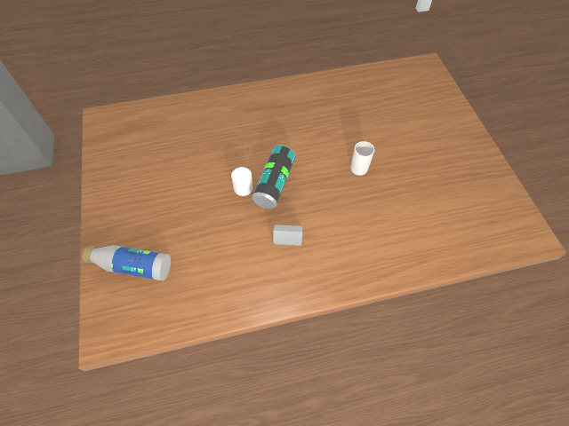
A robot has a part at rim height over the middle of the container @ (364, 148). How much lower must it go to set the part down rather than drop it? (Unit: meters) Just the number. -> 0.061
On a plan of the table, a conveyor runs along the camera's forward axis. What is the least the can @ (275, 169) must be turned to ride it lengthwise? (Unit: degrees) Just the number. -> 17
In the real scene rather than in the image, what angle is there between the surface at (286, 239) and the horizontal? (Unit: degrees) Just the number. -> 90
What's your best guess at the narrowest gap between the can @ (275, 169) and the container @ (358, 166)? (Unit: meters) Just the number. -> 0.120
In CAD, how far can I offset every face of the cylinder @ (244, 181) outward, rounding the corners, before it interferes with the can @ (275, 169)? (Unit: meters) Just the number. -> 0.013
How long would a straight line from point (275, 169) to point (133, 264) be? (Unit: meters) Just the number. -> 0.322
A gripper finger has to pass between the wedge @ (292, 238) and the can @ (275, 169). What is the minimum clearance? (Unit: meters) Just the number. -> 0.034
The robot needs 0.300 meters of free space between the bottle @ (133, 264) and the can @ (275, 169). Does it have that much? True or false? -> false
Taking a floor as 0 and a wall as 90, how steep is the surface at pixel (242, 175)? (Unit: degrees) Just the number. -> 0
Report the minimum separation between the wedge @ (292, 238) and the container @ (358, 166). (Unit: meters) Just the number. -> 0.174
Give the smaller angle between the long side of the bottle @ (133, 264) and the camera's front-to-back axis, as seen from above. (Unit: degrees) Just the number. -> 81
